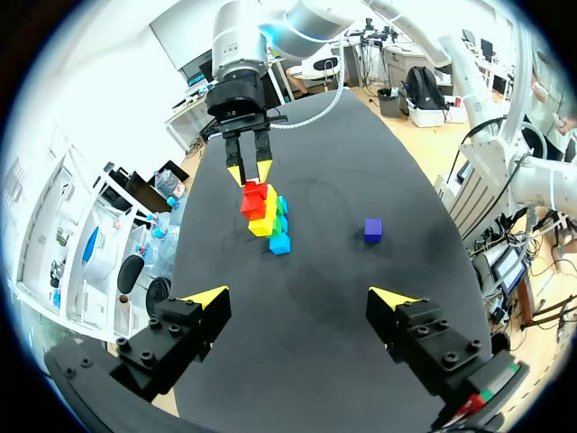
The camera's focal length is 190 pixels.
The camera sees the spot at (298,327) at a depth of 284mm.
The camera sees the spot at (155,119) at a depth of 1918mm.
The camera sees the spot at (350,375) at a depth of 215mm.
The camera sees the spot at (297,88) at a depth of 2308mm.
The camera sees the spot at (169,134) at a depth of 2233mm.
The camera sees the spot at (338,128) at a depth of 526mm.
